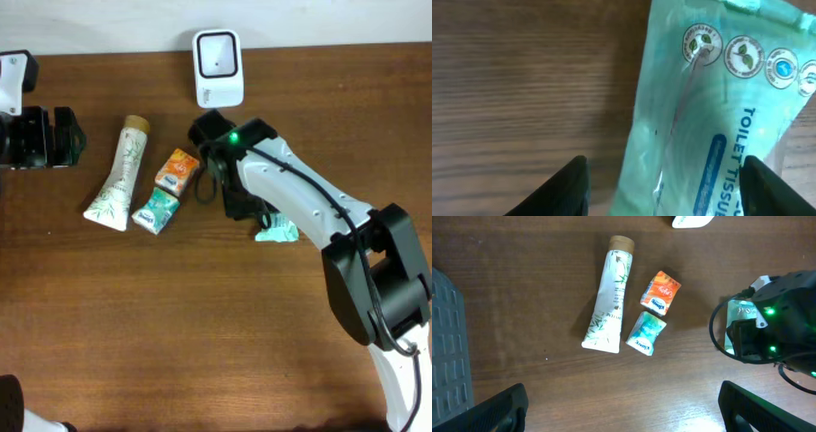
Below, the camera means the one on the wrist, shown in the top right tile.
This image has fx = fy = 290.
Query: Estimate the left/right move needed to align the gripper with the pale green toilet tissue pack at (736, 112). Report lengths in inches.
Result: right 1.0
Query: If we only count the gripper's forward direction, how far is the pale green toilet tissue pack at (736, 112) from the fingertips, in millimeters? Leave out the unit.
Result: 9
